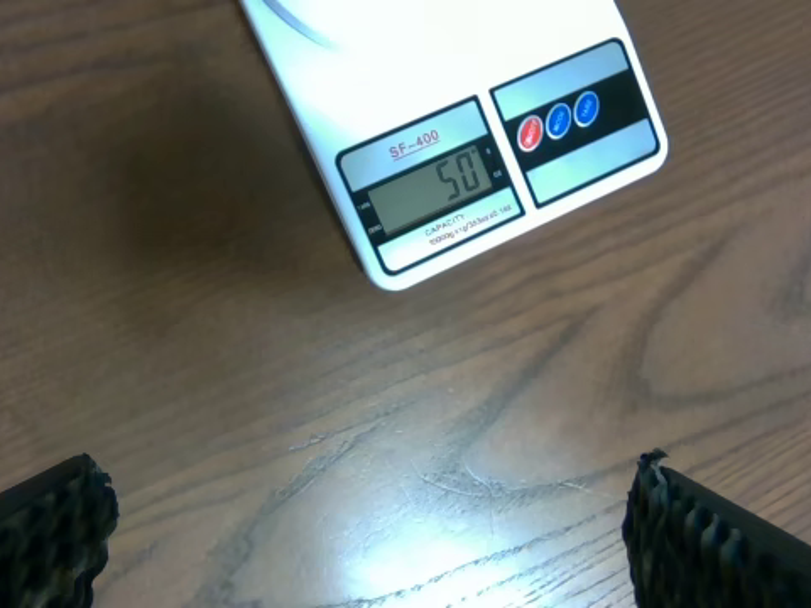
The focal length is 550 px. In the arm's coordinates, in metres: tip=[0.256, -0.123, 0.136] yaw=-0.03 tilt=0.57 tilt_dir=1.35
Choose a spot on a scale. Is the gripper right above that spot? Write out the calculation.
Scale: pixel (473, 103)
Where the gripper would land: (332, 415)
Offset right in the picture ~ 0.056 m
Offset up in the picture ~ 0.133 m
Picture right, in the arm's axes = (cos(yaw), sin(yaw)) = (cos(-0.03), sin(-0.03)) = (1.000, -0.030)
Picture up, in the arm's axes = (-sin(yaw), cos(yaw)) = (0.030, 1.000)
Move = offset right * picture right + offset up * picture up = 0.056 * (1.000, -0.030) + 0.133 * (0.030, 1.000) = (0.060, 0.131) m
Goal = tip + move = (0.256, -0.123) + (0.060, 0.131) = (0.316, 0.008) m
Distance to move = sqrt(0.060**2 + 0.131**2) = 0.144 m
Lined up (within 0.02 m)? 0.144 >= 0.02, so no
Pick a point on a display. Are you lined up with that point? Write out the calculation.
Display: pixel (446, 183)
Where the gripper would land: (332, 415)
Offset right in the picture ~ 0.045 m
Offset up in the picture ~ 0.098 m
Picture right, in the arm's axes = (cos(yaw), sin(yaw)) = (cos(-0.03), sin(-0.03)) = (1.000, -0.030)
Picture up, in the arm's axes = (-sin(yaw), cos(yaw)) = (0.030, 1.000)
Move = offset right * picture right + offset up * picture up = 0.045 * (1.000, -0.030) + 0.098 * (0.030, 1.000) = (0.048, 0.097) m
Goal = tip + move = (0.256, -0.123) + (0.048, 0.097) = (0.304, -0.026) m
Distance to move = sqrt(0.048**2 + 0.097**2) = 0.108 m
Lined up (within 0.02 m)? 0.108 >= 0.02, so no
